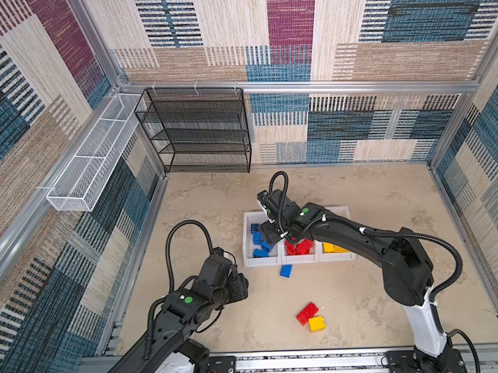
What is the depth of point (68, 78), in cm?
74.1
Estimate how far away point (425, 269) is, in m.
0.551
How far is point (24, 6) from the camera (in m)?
0.619
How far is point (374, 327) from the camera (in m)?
0.821
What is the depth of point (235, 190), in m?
1.160
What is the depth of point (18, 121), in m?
0.601
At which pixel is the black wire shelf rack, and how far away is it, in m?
(192, 129), 1.114 m
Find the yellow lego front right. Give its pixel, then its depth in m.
(317, 323), 0.806 m
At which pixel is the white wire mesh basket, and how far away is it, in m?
(80, 186), 0.928 m
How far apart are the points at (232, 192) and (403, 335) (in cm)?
76.5
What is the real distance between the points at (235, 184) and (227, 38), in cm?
53.7
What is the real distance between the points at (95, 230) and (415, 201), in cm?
110.8
